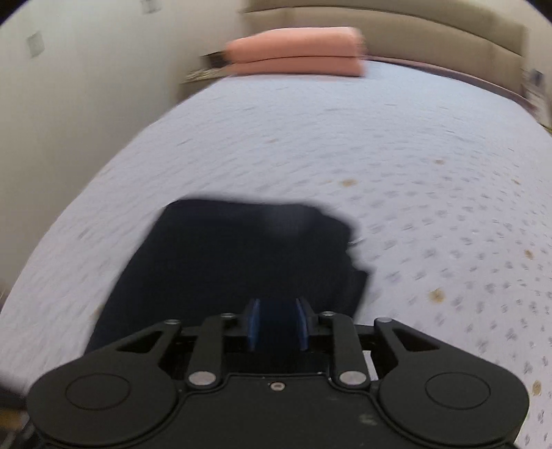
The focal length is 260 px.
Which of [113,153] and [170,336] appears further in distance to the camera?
[113,153]

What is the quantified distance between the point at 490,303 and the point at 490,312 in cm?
1.3

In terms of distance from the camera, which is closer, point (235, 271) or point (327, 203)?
point (235, 271)

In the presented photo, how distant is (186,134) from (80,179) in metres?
0.845

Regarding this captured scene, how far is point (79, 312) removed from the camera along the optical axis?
29.2 centimetres

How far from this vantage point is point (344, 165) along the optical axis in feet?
1.434

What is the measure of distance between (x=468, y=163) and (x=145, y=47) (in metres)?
1.740

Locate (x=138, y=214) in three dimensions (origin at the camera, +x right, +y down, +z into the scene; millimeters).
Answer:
(-252, -50, 407)

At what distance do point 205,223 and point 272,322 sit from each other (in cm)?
14.9

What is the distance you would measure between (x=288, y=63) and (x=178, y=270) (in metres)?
1.044

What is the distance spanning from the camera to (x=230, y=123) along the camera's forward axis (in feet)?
1.935

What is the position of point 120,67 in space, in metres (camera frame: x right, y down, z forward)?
(-0.891, -0.984, 0.966)

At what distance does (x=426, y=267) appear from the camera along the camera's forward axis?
290 mm

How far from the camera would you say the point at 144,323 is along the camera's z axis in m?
0.197

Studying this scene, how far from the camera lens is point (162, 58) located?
123.1cm

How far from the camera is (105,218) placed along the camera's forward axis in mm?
412

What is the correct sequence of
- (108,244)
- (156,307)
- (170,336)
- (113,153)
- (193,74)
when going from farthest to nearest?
(193,74)
(113,153)
(108,244)
(156,307)
(170,336)

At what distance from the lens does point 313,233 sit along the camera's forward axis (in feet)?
0.841

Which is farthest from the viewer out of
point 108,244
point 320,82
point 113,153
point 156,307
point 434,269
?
point 113,153

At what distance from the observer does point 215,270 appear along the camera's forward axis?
0.235 m

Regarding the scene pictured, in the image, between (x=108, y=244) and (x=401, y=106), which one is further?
(x=401, y=106)

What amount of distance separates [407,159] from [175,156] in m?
0.493

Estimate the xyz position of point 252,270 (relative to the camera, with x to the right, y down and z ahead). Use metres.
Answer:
(-0.025, 0.025, 0.232)
